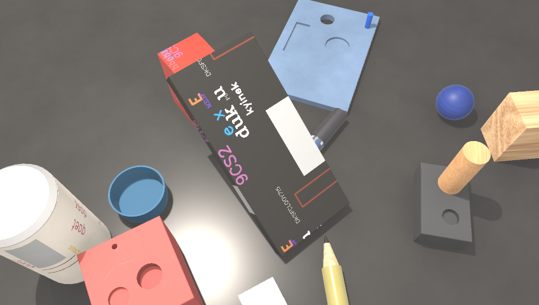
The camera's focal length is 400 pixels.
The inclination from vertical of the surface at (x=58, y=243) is 0 deg.
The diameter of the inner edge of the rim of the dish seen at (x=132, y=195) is 2 inches.
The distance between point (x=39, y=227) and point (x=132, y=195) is 6 inches.
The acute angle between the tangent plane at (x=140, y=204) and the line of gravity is 90 deg.
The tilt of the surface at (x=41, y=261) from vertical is 0 deg.
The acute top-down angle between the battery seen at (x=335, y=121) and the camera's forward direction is 39 deg.
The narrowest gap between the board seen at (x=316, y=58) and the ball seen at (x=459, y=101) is 4 inches.
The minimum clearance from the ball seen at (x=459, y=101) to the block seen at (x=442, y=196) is 3 inches.
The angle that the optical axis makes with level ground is 60 deg.
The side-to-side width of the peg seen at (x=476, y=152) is 1 inch.
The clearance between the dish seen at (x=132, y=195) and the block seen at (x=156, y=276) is 1 inch.
